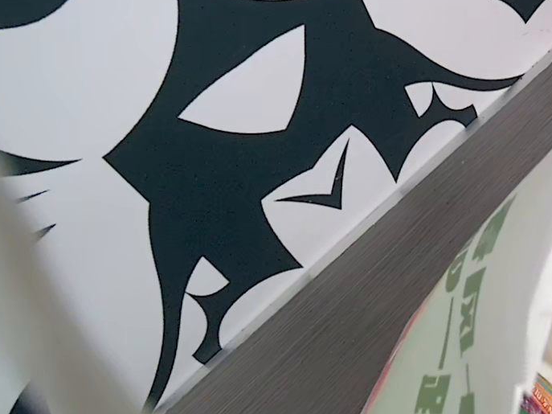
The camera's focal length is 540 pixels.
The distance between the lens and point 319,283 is 51.6cm.
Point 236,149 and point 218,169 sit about 2.0cm from each other.
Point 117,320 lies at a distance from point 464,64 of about 38.3cm.
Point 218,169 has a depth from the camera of 49.4cm.
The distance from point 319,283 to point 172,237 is 12.5cm.
